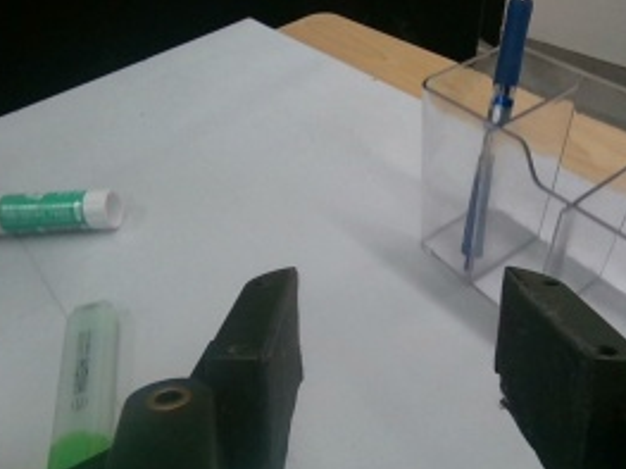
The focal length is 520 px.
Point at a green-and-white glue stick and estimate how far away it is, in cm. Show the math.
Location: (86, 391)
Opposite edges: (60, 386), (112, 393)
Span in pixels = √((112 - 60)² + (393 - 386)²) = 52 px
True span ≈ 2.5 cm
Depth = focal length · true span / span in pixels = 520 · 2.5 / 52 = 25.0 cm
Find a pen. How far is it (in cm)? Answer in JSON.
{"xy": [512, 48], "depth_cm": 24.0}
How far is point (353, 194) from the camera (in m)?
0.341
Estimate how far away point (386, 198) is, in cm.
33.5
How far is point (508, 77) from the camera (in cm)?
24.4
